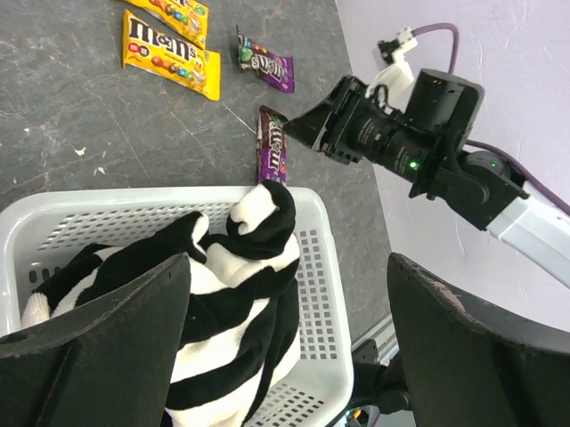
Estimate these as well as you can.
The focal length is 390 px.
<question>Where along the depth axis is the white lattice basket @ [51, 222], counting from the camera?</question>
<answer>Around 263 millimeters.</answer>
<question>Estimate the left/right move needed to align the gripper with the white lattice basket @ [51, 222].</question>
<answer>Approximately 163 millimeters to the left.</answer>
